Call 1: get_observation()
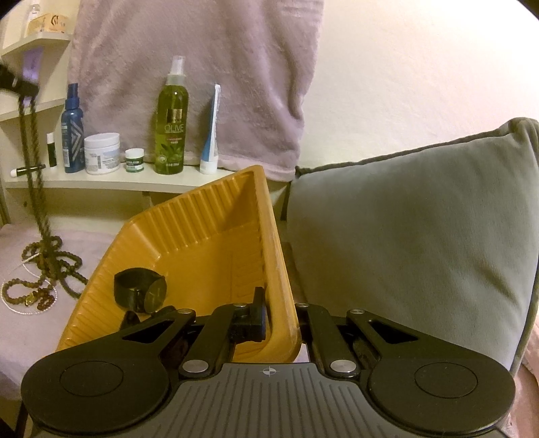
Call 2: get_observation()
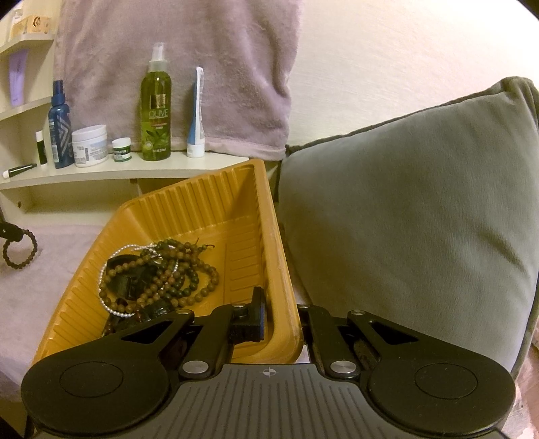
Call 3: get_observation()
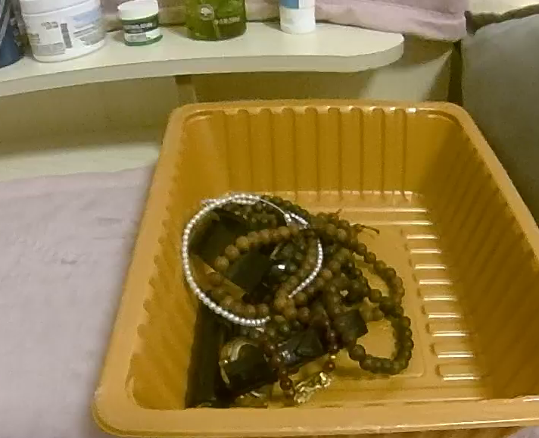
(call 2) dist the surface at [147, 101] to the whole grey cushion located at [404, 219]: 35 centimeters
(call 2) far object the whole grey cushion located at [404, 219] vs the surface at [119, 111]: the surface at [119, 111]
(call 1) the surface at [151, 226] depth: 29 centimeters
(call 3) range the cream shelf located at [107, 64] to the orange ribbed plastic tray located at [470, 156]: 27 centimeters
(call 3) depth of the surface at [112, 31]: 46 centimeters
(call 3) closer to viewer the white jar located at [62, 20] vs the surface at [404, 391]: the surface at [404, 391]
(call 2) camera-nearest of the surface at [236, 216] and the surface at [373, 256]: the surface at [373, 256]
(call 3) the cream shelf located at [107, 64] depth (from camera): 40 centimeters
